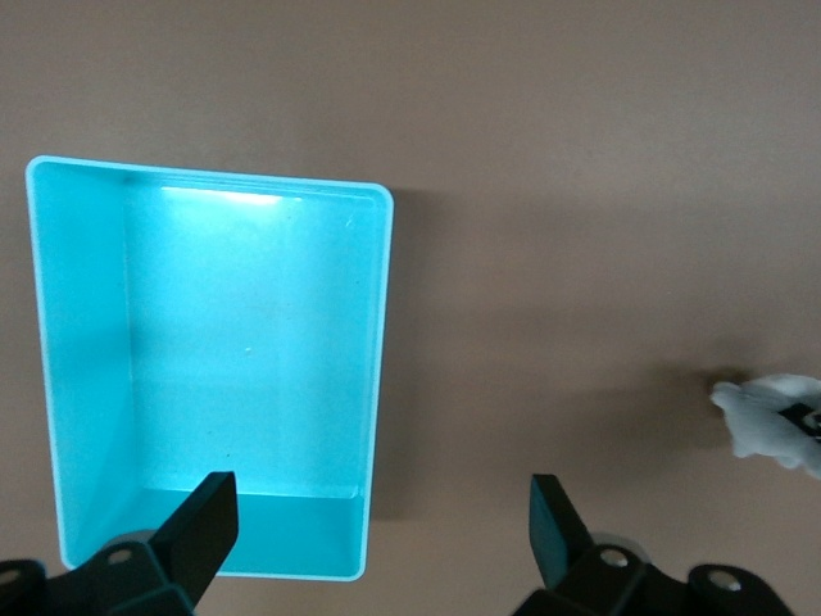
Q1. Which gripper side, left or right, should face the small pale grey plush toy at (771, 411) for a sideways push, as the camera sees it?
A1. right

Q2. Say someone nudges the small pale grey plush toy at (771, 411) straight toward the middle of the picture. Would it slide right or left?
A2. left

